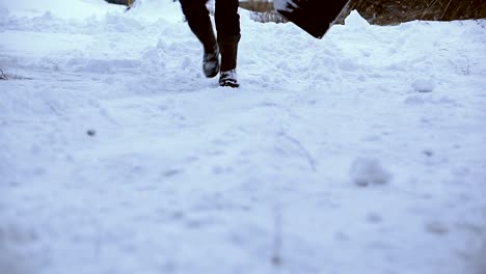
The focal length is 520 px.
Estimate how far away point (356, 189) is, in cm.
198.8
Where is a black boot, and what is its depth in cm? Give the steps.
Pixel: (228, 59)
Opposite edges: (228, 35), (228, 85)
Span in the image = 85 - 35 = 50 px
True span: about 32.2 cm
Distance from the camera = focal length * true span / span in the image = 520 * 32.2 / 50 = 334.9 cm
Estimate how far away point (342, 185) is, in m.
2.017
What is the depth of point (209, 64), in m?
3.477
